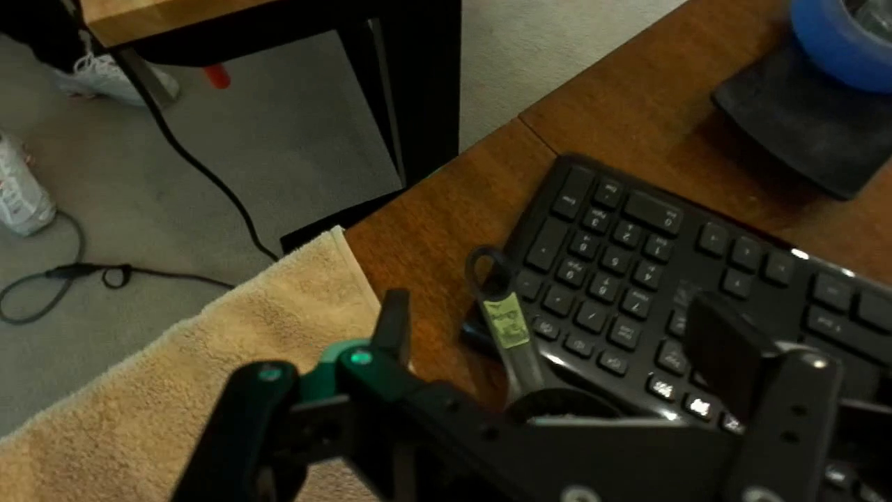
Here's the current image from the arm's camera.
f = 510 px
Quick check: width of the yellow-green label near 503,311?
1.7 centimeters
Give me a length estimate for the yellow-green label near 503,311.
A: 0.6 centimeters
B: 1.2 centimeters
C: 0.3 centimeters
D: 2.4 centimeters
D
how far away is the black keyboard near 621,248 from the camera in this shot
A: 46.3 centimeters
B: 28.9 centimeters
B
